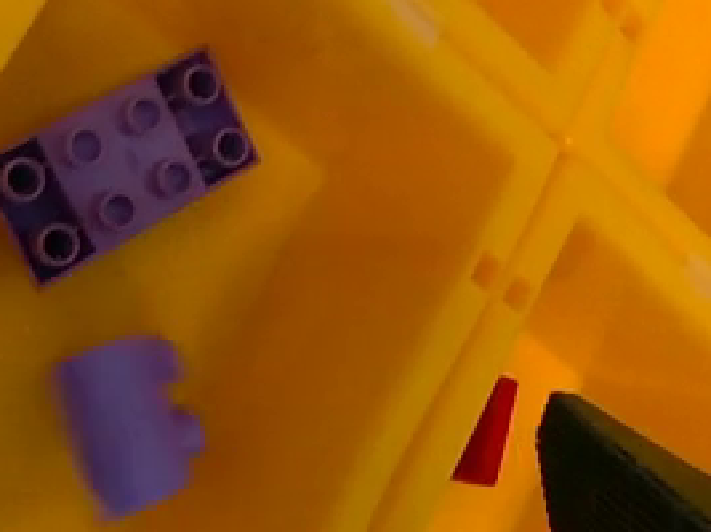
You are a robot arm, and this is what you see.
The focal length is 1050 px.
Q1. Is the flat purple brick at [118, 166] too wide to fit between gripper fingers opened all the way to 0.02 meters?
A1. Yes.

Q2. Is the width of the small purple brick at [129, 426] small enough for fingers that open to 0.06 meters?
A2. Yes.

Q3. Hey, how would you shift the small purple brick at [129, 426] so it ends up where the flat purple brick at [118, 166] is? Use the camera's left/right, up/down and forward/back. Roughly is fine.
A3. Left 0.00 meters, up 0.06 meters, back 0.00 meters.

